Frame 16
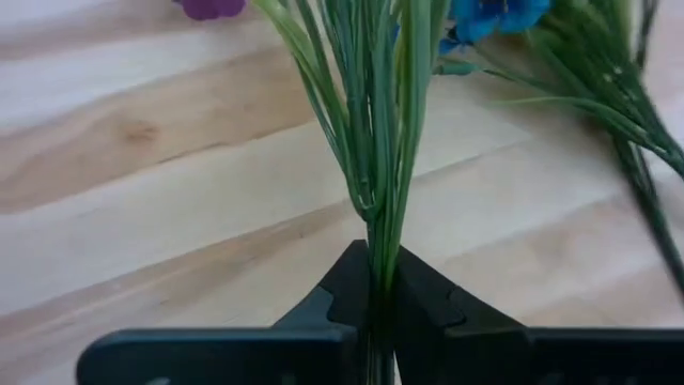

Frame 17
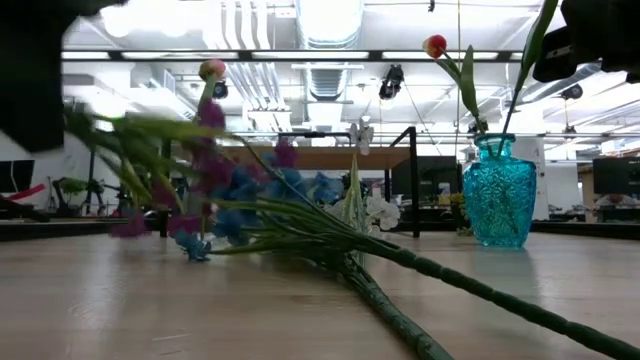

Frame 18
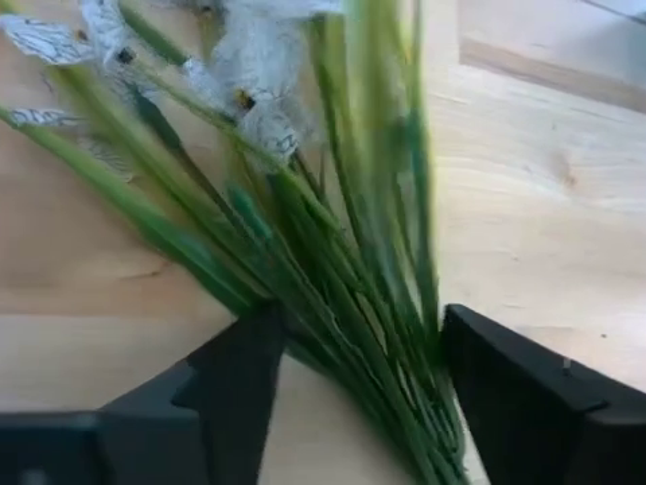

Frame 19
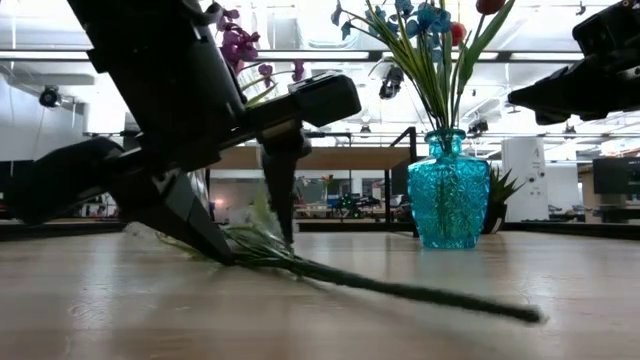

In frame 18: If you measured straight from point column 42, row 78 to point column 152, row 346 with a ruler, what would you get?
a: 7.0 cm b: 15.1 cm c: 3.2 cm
a
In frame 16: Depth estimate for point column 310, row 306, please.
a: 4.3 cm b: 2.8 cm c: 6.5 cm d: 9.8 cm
c
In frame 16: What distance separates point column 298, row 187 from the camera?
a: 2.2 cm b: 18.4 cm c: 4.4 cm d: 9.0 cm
b
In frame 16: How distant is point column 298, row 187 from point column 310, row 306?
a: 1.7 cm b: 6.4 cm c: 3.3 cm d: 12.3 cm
d
